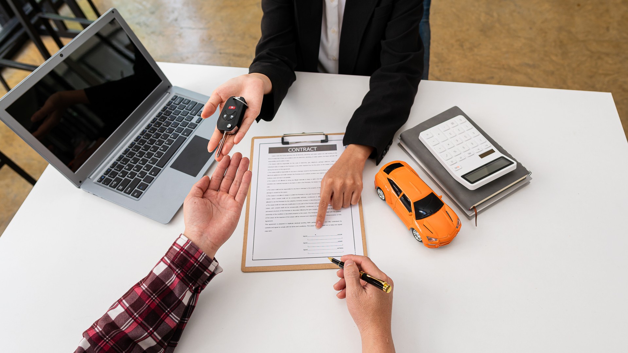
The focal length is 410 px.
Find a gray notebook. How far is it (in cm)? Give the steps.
Position in the image: (448, 181)
Edge pixels: (403, 132), (505, 196)
Apparent span = sqrt((505 - 403)^2 + (196 - 132)^2) = 120 px
Real span ≈ 24.3 cm
Depth = focal length * real span / apparent span = 410 * 24.3 / 120 = 83.0 cm
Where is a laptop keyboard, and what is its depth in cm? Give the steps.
Position in the image: (153, 147)
Edge pixels: (115, 190), (196, 102)
Apparent span = sqrt((196 - 115)^2 + (190 - 102)^2) = 120 px
Real span ≈ 26.6 cm
Depth = focal length * real span / apparent span = 410 * 26.6 / 120 = 90.9 cm
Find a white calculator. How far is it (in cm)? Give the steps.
Position in the image: (465, 152)
Edge pixels: (427, 128), (500, 175)
Apparent span = sqrt((500 - 427)^2 + (175 - 128)^2) = 87 px
Real span ≈ 17.8 cm
Depth = focal length * real span / apparent span = 410 * 17.8 / 87 = 83.9 cm
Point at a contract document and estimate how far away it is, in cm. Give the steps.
Position in the image: (296, 208)
Edge pixels: (290, 138), (302, 269)
Apparent span = sqrt((302 - 290)^2 + (269 - 138)^2) = 132 px
Real span ≈ 26.5 cm
Depth = focal length * real span / apparent span = 410 * 26.5 / 132 = 82.3 cm
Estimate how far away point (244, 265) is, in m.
0.783
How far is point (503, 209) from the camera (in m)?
0.826
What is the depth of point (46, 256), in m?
0.814
